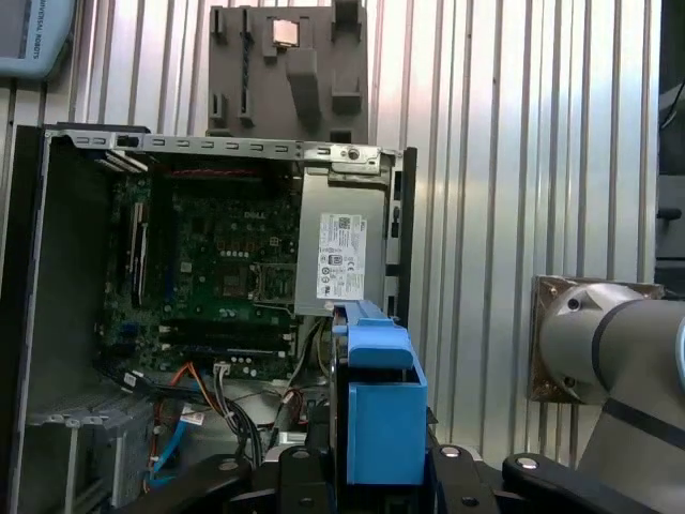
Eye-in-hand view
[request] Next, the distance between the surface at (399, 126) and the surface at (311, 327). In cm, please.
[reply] approximately 28.4 cm
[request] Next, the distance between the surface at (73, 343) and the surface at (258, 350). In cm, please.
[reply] approximately 20.0 cm
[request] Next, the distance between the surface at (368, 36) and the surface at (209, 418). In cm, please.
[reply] approximately 54.0 cm
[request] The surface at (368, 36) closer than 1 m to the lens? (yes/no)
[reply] yes
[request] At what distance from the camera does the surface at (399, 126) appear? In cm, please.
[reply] approximately 55.8 cm
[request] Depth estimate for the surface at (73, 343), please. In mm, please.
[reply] approximately 456 mm
